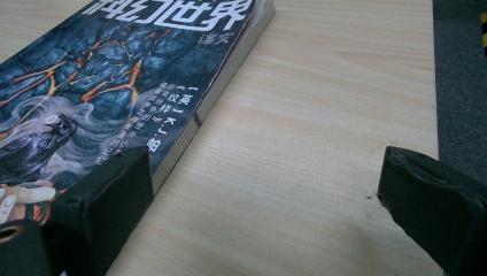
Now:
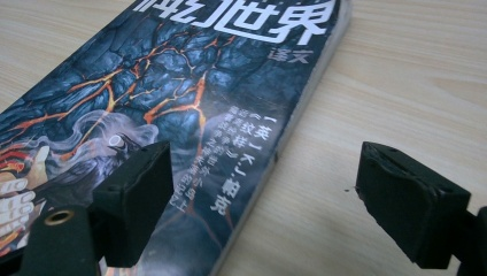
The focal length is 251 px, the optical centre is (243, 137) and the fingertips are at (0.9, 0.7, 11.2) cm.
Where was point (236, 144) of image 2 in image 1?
[162, 110]
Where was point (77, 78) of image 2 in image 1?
[21, 71]
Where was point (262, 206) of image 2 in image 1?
[185, 162]
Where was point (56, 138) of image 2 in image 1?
out of view
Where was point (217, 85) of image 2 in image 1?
[151, 67]
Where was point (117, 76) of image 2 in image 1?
[60, 67]
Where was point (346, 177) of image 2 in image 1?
[260, 133]
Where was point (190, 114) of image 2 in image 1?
[124, 92]
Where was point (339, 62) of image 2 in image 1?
[262, 45]
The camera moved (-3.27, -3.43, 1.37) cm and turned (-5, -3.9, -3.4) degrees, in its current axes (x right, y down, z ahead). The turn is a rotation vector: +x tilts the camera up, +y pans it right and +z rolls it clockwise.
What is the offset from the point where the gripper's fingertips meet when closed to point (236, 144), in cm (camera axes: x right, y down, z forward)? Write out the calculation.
In image 1: (162, 110)
Lens distortion: small
Without the rotation = (162, 110) rotated by (5, 3.9, 3.4) degrees = (182, 84)
Shift in y = 84 − 144 = -60 px
Pixels from centre = 84 − 137 = -53 px
Depth = (focal length × move down − pixels from centre × move ahead) / shift = (251 × (-3.43) − (-53) × 1.37) / (-60) = (-860.93 − (-72.61)) / (-60) = -788.32 / (-60) = 13.1 cm
Right of the camera = (x − centre x) × depth / focal length = (236 − 243) × 13.1 / 251 = -0.4 cm
Down from the camera = (y − centre y) × depth / focal length = (144 − 137) × 13.1 / 251 = 0.4 cm
From the fingertips = (right, down, depth) − fingertips = (-0.4, 0.4, 13.1) − (0.9, 0.7, 11.2) = (-1.3, -0.3, 1.9) cm
Between the fingers? no
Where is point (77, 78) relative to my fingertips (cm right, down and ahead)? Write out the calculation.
In image 1: (21, 71)
Lens distortion: small
Without the rotation = (21, 71) rotated by (5, 3.9, 3.4) degrees = (49, 39)
Shift in y = 39 − 78 = -39 px
Pixels from centre = 39 − 137 = -98 px
Depth = (focal length × move down − pixels from centre × move ahead) / shift = (251 × (-3.43) − (-98) × 1.37) / (-39) = (-860.93 − (-134.26)) / (-39) = -726.67 / (-39) = 18.6 cm
Right of the camera = (x − centre x) × depth / focal length = (77 − 243) × 18.6 / 251 = -12.3 cm
Down from the camera = (y − centre y) × depth / focal length = (78 − 137) × 18.6 / 251 = -4.4 cm
From the fingertips = (right, down, depth) − fingertips = (-12.3, -4.4, 18.6) − (0.9, 0.7, 11.2) = (-13.2, -5.1, 7.4) cm
Between the fingers? no
